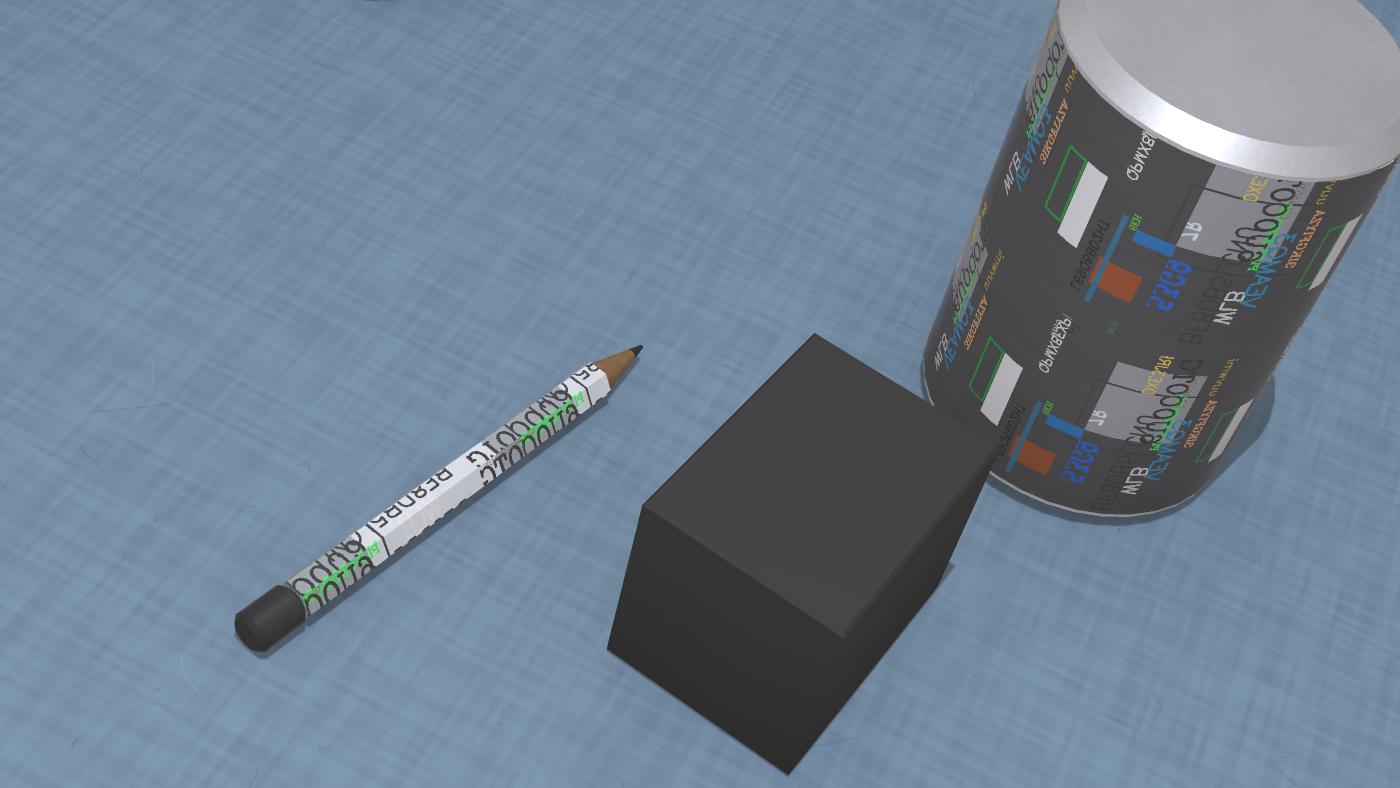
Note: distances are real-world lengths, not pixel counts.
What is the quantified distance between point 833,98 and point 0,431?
0.776 ft

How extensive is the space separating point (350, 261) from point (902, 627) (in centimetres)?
15.5

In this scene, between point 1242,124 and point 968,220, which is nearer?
point 1242,124

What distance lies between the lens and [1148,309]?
37.6 centimetres

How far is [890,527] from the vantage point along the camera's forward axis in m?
0.350

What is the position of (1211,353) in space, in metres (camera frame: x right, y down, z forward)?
(0.104, -0.008, 0.383)

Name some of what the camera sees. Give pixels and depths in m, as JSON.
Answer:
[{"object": "can", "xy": [1159, 237], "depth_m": 0.363}]

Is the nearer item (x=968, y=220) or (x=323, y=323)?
(x=323, y=323)

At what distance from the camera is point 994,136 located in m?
0.514

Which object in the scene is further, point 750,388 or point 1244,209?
point 750,388

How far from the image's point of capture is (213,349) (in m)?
0.414

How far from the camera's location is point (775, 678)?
0.351 m

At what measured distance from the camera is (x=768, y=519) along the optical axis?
0.346 metres

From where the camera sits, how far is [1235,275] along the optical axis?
0.366 meters

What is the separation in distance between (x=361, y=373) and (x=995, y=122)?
0.655 feet

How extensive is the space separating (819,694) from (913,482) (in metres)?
0.045

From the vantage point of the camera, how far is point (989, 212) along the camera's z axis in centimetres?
40.2

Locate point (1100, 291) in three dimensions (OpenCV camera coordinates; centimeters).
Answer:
(8.0, -2.1, 37.8)
